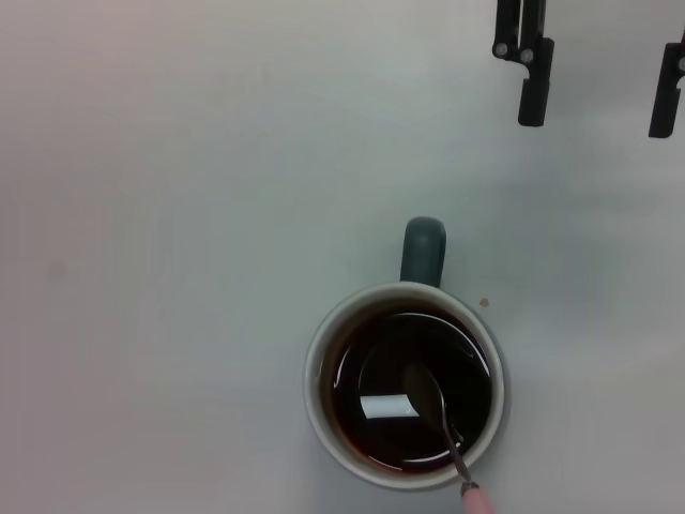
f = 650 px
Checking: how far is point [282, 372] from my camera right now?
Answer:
14.0 inches
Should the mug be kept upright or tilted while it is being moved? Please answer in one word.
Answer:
Upright
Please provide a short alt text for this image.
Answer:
A mug of dark liquid with a pink-handled spoon in it, seen from above on a white surface.
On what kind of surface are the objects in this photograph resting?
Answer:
A plain white surface
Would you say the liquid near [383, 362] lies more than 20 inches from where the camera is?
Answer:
No
